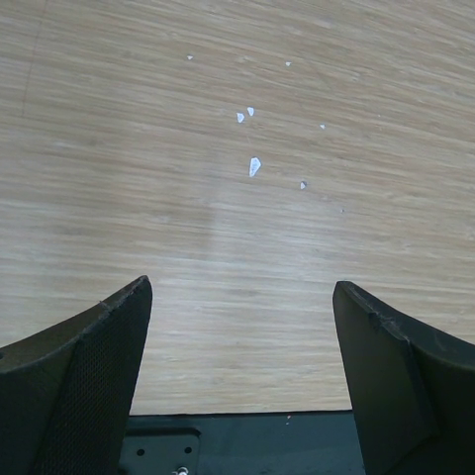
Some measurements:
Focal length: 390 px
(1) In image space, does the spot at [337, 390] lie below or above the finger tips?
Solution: below
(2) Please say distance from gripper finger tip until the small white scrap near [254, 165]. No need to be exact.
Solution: ~0.20 m
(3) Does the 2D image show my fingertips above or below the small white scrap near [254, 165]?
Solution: below
